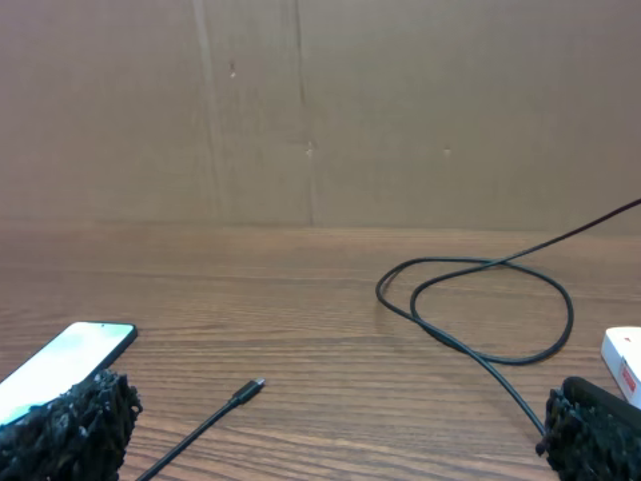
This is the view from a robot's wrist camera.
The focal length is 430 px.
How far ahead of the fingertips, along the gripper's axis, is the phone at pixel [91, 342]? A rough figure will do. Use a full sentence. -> Only counting the approach direction, the phone at pixel [91, 342] is forward of the fingertip plane by 260 millimetres.
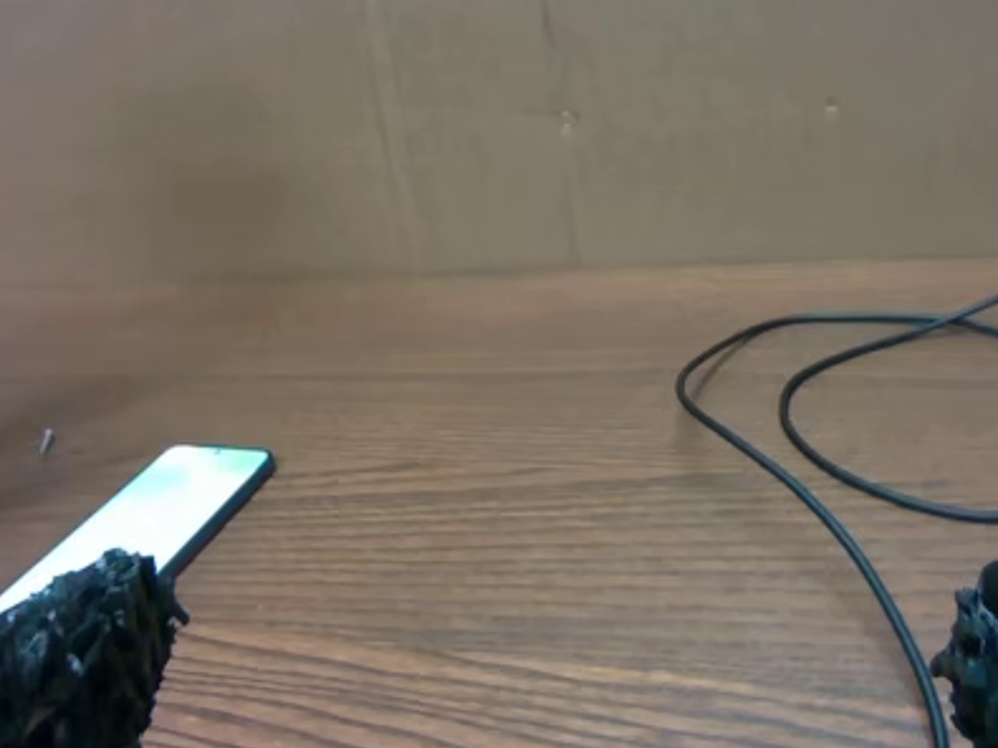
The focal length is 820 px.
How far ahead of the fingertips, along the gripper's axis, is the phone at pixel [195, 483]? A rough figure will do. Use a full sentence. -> Only counting the approach direction, the phone at pixel [195, 483] is forward of the fingertip plane by 285 millimetres.
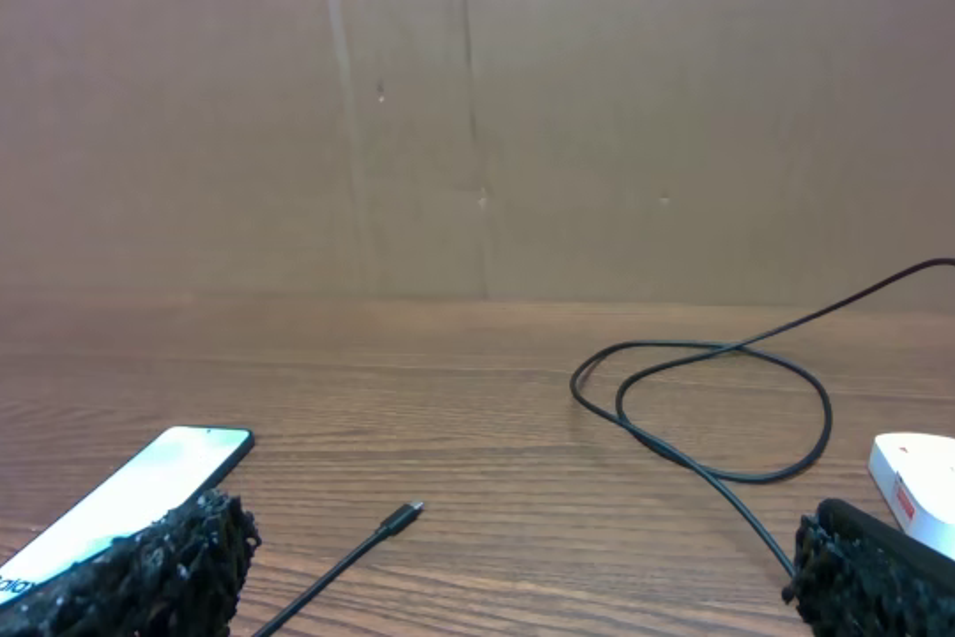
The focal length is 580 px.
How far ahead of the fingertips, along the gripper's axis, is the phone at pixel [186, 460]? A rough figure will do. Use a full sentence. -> Only counting the approach direction, the phone at pixel [186, 460] is forward of the fingertip plane by 254 millimetres.
